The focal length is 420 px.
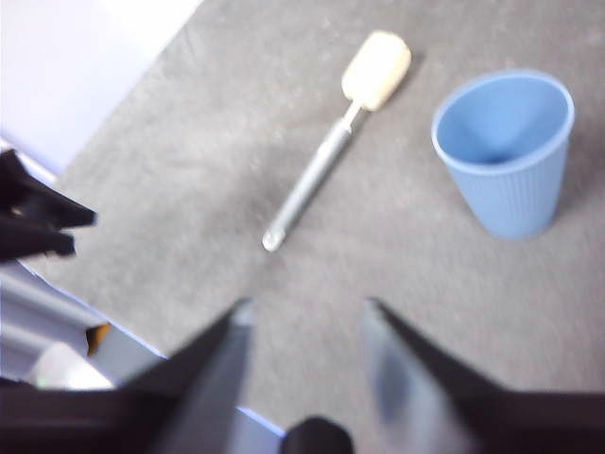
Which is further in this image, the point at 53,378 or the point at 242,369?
the point at 53,378

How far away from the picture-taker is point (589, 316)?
0.932ft

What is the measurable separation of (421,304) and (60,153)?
49.14 inches

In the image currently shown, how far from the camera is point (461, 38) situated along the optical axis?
482 millimetres

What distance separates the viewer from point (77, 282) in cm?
56.6

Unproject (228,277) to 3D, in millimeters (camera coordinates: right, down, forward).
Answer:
(-86, 55, 450)

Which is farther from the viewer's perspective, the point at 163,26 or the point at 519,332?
the point at 163,26

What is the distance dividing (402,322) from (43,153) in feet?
4.539

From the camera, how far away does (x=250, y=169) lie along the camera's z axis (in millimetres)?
528

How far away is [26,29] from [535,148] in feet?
3.924

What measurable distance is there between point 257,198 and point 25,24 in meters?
0.941

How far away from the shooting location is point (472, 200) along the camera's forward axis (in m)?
0.304

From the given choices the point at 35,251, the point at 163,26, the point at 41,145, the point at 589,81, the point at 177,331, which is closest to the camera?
the point at 35,251

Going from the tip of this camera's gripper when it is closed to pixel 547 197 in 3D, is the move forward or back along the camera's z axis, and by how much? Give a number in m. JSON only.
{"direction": "forward", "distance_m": 0.155}

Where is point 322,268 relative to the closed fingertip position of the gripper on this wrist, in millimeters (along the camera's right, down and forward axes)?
(12, 14, 268)

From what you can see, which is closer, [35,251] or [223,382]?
[223,382]

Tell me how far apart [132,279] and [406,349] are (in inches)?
19.13

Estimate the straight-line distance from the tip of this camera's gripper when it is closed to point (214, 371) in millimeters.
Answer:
50

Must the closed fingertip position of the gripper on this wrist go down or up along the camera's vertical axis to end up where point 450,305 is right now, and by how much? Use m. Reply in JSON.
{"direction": "down", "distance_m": 0.036}

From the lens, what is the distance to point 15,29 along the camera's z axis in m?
1.025

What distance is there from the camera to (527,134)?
31.0 cm

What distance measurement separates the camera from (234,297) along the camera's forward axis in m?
0.432

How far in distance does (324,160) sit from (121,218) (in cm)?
32.1

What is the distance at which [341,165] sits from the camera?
0.463 m

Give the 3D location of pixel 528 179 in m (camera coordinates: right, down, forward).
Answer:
(0.133, -0.028, 0.261)

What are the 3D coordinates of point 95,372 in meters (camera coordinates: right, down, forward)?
(-0.229, 0.156, 0.456)

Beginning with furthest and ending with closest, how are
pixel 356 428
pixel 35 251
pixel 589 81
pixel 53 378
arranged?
pixel 53 378
pixel 589 81
pixel 356 428
pixel 35 251
